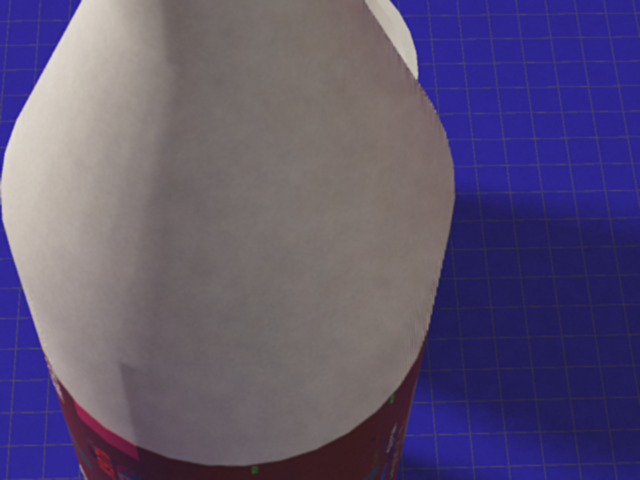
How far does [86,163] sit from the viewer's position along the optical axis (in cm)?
20.8

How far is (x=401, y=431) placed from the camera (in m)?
0.296

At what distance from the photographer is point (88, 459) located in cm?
28.9

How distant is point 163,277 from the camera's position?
21.1 cm

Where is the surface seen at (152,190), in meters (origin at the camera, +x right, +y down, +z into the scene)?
(-0.024, -0.007, 0.203)

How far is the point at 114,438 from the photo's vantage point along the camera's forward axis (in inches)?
10.19

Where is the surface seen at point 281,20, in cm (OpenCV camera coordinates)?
(-0.5, -2.8, 18.4)

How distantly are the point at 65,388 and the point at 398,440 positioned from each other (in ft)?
0.245

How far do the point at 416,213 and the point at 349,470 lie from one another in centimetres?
7.1

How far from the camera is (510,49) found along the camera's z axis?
0.489 m

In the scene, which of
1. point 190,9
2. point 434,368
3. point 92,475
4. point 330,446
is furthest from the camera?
point 434,368

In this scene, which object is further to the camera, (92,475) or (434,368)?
(434,368)

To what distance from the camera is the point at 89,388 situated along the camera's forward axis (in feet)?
0.802

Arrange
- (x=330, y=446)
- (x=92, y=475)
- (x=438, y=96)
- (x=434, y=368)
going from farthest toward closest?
1. (x=438, y=96)
2. (x=434, y=368)
3. (x=92, y=475)
4. (x=330, y=446)

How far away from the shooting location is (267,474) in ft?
0.851

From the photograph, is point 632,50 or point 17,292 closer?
point 17,292

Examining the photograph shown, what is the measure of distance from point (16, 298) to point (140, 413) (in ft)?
0.675

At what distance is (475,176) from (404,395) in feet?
0.652

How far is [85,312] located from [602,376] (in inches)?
9.52

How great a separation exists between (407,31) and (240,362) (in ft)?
0.592

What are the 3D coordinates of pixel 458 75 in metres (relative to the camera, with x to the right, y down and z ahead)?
(0.047, -0.055, 0.483)

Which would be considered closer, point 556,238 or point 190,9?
point 190,9

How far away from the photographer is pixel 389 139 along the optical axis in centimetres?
21.4
